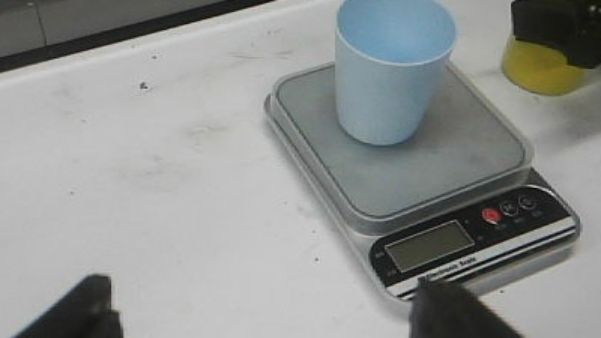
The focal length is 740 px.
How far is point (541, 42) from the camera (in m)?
0.51
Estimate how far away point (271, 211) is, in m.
0.50
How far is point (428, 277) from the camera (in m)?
0.44
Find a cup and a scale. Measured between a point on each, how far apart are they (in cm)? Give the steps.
Cup: pixel (392, 32), depth ~ 48.1 cm
Scale: pixel (453, 205), depth ~ 47.7 cm
Offset across the image ~ 11.9 cm
Depth offset = 48.1 - 47.7 = 0.4 cm
Straight-line distance = sqrt(offset across the image**2 + depth offset**2) = sqrt(11.9**2 + 0.4**2) = 11.9 cm
